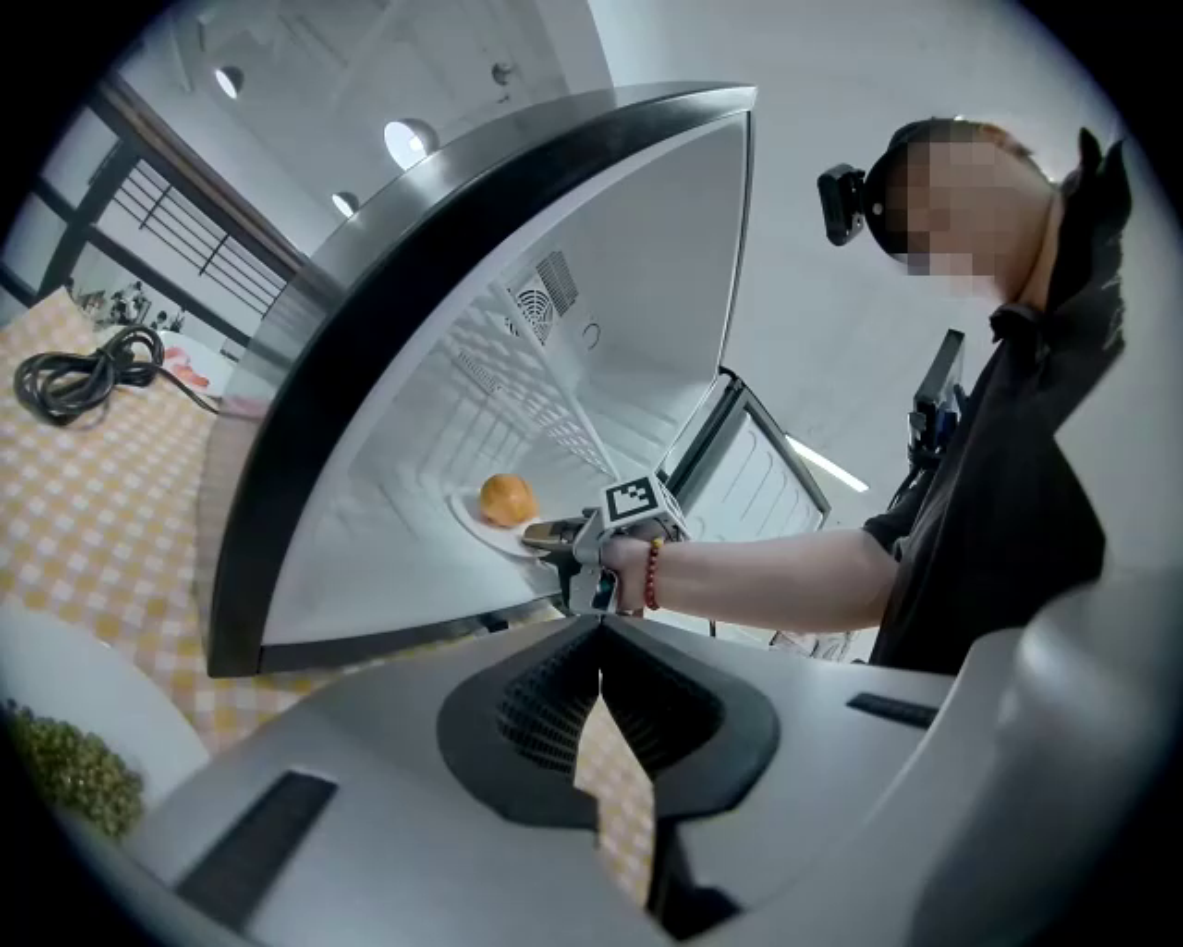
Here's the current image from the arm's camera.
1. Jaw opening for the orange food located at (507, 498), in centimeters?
6.9 centimeters
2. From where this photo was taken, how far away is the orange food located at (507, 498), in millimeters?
340 millimeters
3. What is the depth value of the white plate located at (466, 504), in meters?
0.343 meters
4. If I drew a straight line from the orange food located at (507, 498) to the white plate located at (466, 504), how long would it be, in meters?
0.057 meters
